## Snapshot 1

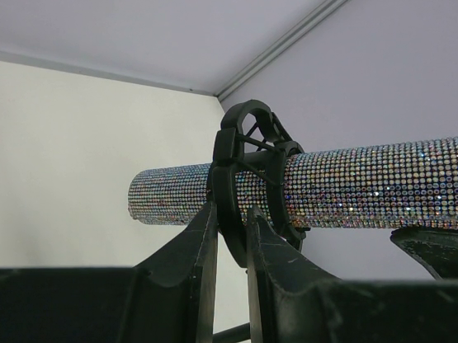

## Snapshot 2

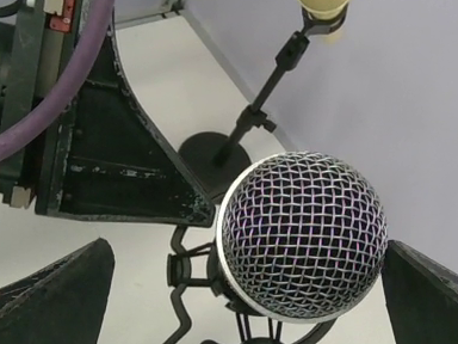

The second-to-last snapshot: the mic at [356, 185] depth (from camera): 14.5 cm
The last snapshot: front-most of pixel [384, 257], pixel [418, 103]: pixel [384, 257]
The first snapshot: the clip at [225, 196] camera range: 14.7 cm
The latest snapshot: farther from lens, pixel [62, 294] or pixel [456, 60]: pixel [456, 60]
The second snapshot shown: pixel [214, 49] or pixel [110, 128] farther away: pixel [214, 49]
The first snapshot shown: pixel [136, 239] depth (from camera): 50.5 cm
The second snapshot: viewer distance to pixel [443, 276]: 10.6 cm
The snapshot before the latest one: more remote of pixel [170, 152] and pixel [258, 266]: pixel [170, 152]
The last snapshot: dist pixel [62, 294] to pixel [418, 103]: 57.2 cm
